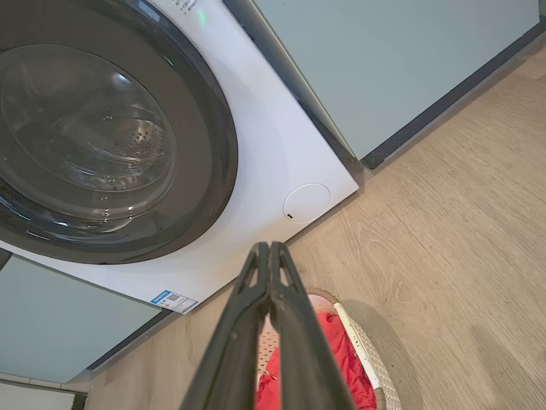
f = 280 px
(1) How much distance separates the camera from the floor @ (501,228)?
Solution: About 0.457 m
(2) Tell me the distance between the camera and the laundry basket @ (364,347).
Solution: About 0.356 m
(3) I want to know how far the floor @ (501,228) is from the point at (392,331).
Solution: About 0.247 m
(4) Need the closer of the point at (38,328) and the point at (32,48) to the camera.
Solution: The point at (32,48)
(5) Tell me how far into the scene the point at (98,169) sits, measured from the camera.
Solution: About 0.497 m
